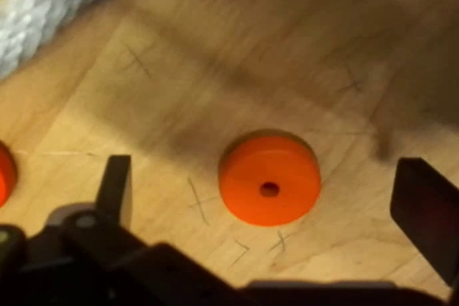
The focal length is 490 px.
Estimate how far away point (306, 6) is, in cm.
15.4
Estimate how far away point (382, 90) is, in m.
0.167
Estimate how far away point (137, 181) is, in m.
0.193
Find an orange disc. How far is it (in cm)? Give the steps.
Pixel: (269, 178)
Endpoints: (219, 184), (320, 173)
Apparent size = sqrt((320 - 219)^2 + (184 - 173)^2) = 102 px
True size: about 3.6 cm
Depth = focal length * true size / apparent size = 490 * 3.6 / 102 = 17.3 cm
